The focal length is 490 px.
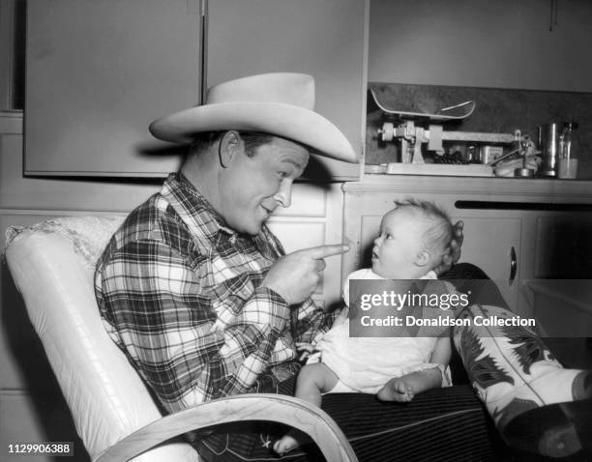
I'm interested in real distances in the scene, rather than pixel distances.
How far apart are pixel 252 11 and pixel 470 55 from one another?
1.09 m

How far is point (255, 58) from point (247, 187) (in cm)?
66

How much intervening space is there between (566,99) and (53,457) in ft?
8.04

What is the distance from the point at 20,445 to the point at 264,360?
3.82 ft

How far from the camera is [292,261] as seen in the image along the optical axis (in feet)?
2.97

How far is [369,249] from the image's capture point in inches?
61.6

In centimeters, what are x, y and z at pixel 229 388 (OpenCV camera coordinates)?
(-11, 25, 78)

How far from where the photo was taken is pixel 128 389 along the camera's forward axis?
2.51ft

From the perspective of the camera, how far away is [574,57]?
6.88 ft

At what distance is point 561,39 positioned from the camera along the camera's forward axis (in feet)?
6.85

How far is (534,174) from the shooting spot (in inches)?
69.1

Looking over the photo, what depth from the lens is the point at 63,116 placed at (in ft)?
4.73

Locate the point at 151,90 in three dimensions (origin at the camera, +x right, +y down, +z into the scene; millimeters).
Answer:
(-431, -419, 1448)

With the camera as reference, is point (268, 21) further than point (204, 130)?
Yes

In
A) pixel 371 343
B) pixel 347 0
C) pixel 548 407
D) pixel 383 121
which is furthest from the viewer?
pixel 383 121

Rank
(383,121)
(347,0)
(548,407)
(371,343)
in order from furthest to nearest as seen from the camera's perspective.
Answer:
(383,121), (347,0), (371,343), (548,407)

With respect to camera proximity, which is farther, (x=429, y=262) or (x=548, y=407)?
(x=429, y=262)

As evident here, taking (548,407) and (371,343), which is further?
(371,343)

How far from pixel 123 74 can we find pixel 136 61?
6 cm

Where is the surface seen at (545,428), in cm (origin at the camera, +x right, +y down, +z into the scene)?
(35, 28, 68)

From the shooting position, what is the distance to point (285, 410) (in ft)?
2.23

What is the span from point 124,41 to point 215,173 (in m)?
0.72

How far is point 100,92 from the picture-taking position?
144 cm
